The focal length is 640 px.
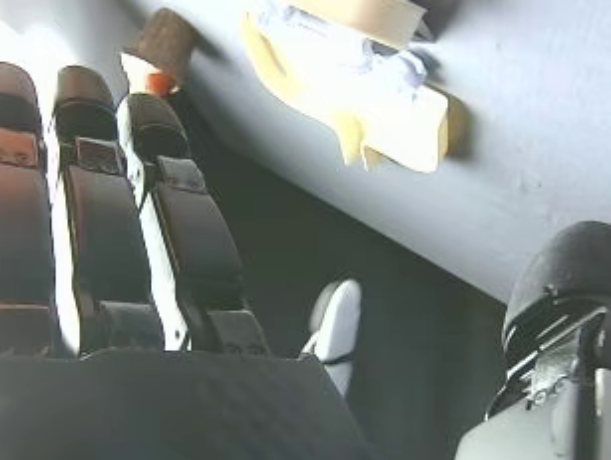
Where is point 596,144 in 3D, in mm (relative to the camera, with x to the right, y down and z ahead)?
(174, -50, 410)

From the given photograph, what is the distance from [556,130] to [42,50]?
47.4 cm

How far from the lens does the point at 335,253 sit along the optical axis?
32.58 inches

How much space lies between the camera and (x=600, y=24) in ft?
1.060

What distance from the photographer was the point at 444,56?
0.423m

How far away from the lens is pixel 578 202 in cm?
48.2

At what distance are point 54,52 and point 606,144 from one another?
0.500 meters

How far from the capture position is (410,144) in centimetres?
50.5

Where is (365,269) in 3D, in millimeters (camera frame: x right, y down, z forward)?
(75, 52, 826)

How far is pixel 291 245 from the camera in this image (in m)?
0.822

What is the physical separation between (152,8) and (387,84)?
0.934ft

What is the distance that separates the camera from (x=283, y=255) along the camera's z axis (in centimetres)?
81.6

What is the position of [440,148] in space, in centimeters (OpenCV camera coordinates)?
(9.5, -5.7, 48.0)

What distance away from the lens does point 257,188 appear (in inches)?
33.19

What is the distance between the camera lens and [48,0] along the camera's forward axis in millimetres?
603
